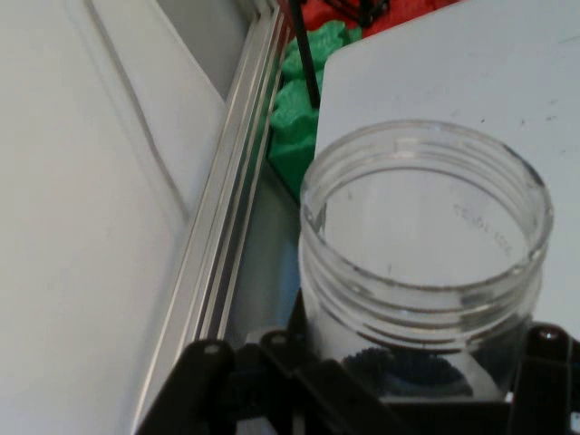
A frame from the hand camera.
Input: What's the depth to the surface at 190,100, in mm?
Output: 810 millimeters
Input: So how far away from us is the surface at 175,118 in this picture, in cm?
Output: 76.3 centimeters
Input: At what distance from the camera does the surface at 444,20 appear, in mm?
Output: 716 millimeters
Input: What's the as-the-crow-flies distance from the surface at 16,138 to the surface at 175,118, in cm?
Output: 26.5 centimeters
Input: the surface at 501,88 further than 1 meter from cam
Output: No
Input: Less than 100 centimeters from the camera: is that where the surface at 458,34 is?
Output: Yes
